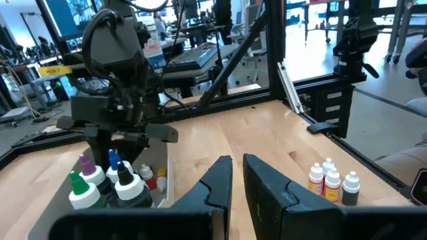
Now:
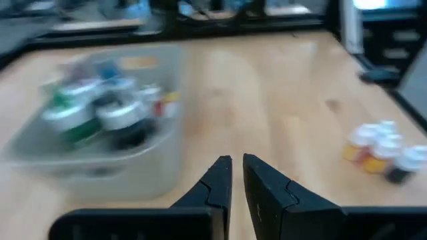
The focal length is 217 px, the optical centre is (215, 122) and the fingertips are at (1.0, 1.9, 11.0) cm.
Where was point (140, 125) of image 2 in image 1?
[143, 195]
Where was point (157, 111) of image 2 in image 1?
[151, 184]
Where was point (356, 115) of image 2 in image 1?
[311, 159]
